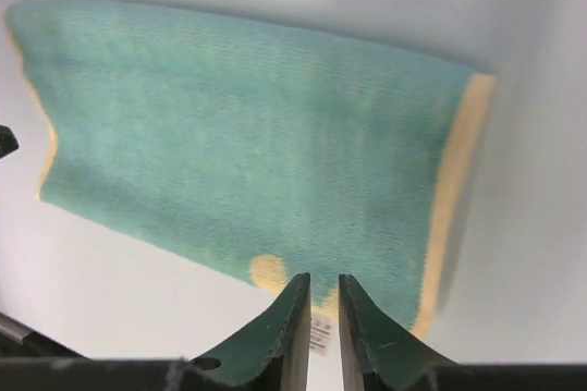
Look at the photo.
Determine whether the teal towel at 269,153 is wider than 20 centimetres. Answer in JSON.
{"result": false}
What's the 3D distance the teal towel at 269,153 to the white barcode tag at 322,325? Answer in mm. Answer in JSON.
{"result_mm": 97}
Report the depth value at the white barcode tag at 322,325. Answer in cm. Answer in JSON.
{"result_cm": 23.8}
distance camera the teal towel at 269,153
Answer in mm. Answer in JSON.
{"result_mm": 211}
